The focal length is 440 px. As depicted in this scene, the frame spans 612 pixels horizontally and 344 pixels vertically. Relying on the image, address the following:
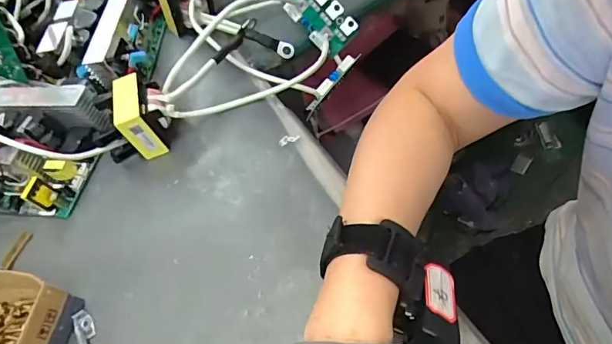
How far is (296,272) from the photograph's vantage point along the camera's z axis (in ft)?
1.163

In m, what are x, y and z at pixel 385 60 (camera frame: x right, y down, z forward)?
(0.179, -0.252, 0.970)

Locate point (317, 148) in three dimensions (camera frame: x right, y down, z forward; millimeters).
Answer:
(12, -23, 422)

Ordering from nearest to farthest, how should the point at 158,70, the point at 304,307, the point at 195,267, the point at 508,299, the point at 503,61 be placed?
the point at 503,61 < the point at 304,307 < the point at 195,267 < the point at 508,299 < the point at 158,70

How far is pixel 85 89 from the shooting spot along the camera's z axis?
45.9 cm

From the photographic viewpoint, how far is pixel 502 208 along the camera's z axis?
3.584 feet

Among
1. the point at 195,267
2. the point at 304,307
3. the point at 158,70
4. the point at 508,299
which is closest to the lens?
the point at 304,307

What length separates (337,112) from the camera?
983 mm

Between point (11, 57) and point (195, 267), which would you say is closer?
point (195, 267)

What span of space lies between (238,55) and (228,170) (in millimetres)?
147

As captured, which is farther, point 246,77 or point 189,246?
point 246,77

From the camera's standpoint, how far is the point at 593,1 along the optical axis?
217 mm

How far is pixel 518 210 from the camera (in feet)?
3.556

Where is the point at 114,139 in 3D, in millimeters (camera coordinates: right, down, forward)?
(-178, -31, 427)

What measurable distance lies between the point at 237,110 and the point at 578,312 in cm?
37.7

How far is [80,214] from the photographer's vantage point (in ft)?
1.448

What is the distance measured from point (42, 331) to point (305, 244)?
0.205 m

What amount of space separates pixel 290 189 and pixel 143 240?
0.448 feet

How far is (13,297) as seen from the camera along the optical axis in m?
0.393

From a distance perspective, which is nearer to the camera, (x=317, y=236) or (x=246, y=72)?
(x=317, y=236)

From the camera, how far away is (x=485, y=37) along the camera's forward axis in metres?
0.267

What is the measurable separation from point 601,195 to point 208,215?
0.319 meters

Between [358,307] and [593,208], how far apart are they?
0.708ft
